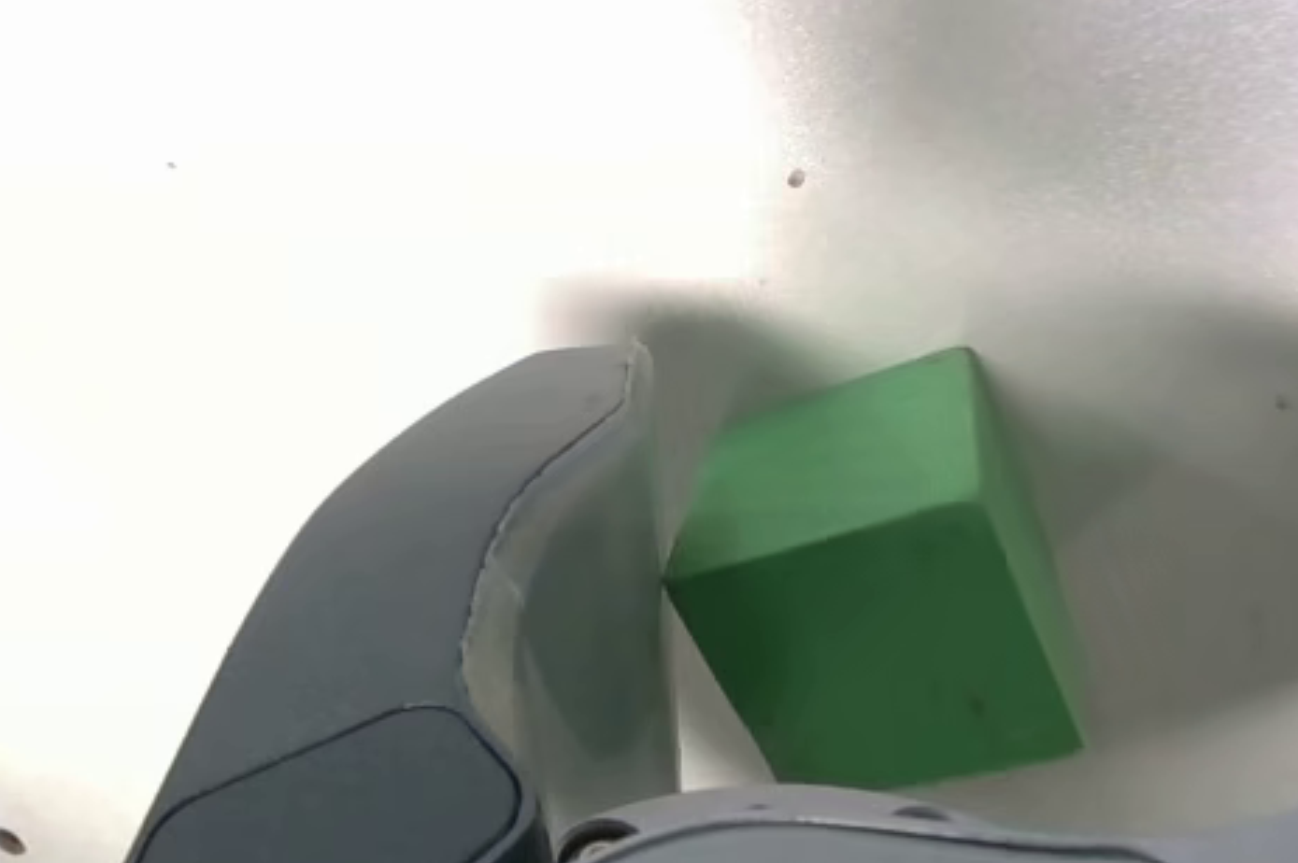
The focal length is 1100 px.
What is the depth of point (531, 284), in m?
0.163
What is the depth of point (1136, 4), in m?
0.128
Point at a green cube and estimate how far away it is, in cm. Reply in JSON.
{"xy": [862, 584], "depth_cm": 12.8}
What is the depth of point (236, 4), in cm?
15.1
